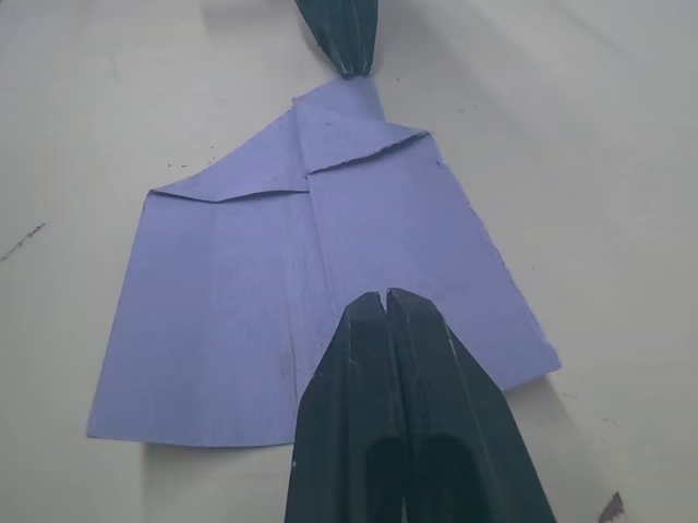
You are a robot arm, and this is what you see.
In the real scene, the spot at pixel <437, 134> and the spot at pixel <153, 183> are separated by 99 millimeters, point to point.
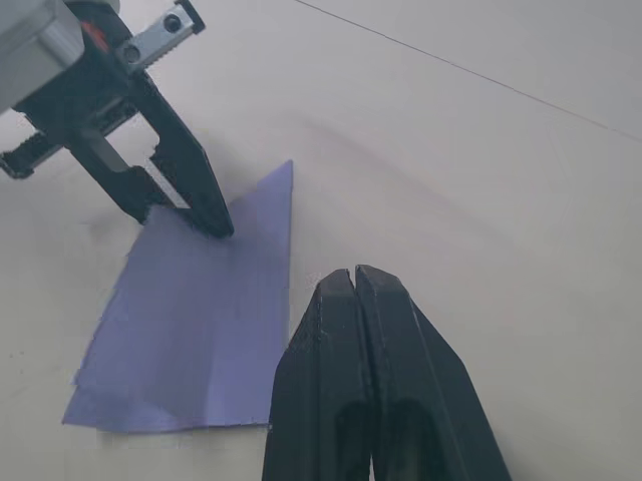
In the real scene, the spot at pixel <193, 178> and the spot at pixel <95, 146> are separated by 44 millimeters, point to point.
